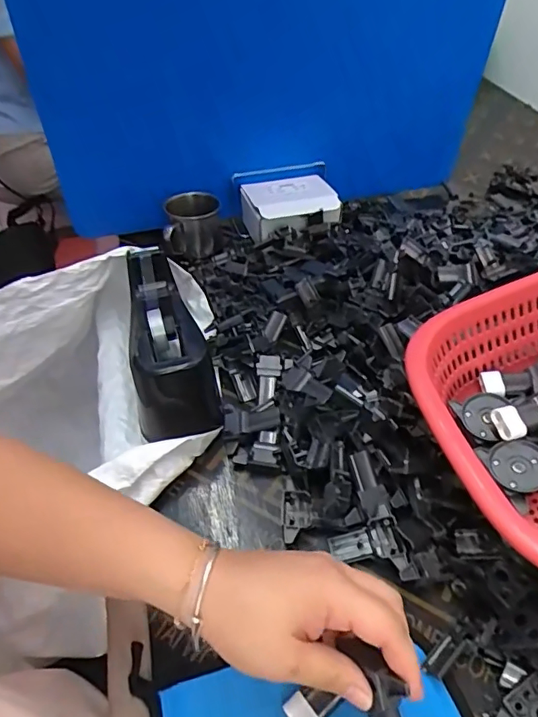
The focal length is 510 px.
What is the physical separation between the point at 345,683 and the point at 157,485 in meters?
0.23

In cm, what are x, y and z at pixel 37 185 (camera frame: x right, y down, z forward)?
(-60.1, -45.1, 133.1)

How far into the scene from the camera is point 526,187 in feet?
2.74

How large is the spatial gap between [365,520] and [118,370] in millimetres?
300

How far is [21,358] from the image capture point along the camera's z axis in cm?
55.0

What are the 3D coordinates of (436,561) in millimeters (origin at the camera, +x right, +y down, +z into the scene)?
(135, 164, 412)

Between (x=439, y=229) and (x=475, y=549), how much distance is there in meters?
0.38

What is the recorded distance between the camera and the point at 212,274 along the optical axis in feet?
2.21

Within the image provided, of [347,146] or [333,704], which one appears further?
[347,146]

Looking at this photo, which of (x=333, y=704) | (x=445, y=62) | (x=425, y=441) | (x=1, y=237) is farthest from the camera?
(x=1, y=237)

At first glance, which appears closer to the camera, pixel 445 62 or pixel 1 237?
pixel 445 62

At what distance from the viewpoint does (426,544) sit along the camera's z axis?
42.1 centimetres

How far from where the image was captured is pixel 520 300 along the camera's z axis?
43.3 cm

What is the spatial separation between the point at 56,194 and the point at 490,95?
1066 millimetres

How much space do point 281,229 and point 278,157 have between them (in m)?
0.10

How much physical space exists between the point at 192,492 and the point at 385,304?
302 mm

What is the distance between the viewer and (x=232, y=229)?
789mm

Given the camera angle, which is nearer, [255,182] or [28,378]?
[28,378]

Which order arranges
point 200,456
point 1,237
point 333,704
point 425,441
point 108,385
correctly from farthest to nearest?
1. point 1,237
2. point 108,385
3. point 200,456
4. point 425,441
5. point 333,704

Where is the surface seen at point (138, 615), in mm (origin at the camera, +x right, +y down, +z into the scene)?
(-91, 180, 357)

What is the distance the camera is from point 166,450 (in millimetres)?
449

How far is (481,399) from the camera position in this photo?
425mm

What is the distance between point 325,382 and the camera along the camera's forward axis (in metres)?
0.52
